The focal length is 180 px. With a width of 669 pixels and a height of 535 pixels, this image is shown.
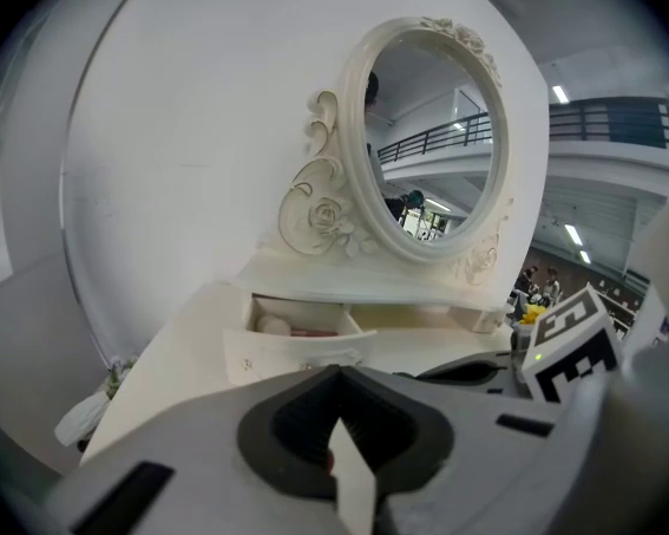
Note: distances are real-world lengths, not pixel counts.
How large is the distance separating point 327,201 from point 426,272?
304mm

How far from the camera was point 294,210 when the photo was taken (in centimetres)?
31.4

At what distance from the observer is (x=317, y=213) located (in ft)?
1.02

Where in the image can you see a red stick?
(317,333)

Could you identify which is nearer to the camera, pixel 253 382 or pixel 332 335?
pixel 253 382

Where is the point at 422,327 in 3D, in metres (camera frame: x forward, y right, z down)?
(0.380, 0.210, 0.142)

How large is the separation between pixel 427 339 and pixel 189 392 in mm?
412

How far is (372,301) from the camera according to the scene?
10.45 inches

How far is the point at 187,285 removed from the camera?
396mm

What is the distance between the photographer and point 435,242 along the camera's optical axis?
1.376ft

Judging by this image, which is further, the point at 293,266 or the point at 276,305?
the point at 293,266

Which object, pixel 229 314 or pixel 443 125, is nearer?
pixel 229 314

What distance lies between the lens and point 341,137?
0.917ft

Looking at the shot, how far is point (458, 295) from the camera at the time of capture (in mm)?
374

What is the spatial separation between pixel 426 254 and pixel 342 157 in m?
0.28

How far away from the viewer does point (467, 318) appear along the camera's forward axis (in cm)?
41.7

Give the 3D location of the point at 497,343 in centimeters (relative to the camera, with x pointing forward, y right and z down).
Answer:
(36.0, 45.0, 20.4)

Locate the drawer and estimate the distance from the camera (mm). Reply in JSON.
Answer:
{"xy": [297, 351], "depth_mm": 163}

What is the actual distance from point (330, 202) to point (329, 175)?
0.05 metres
